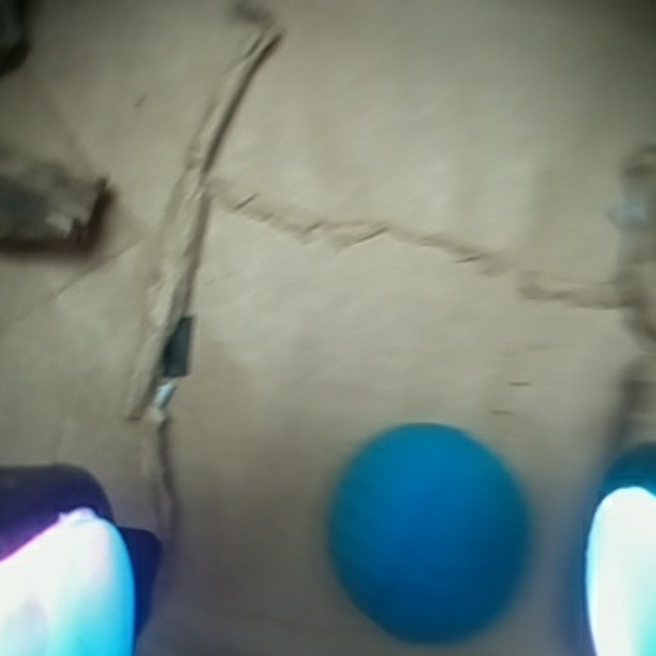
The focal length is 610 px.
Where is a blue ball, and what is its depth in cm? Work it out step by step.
Location: (429, 515)
Endpoints: (355, 459), (503, 607)
Span in pixels = sqrt((503 - 355)^2 + (607 - 459)^2) = 209 px
Actual span: about 3.9 cm
Depth = focal length * actual span / span in pixels = 610 * 3.9 / 209 = 11.4 cm
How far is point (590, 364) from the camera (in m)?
0.139
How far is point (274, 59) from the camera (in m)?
0.142
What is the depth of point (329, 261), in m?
0.140
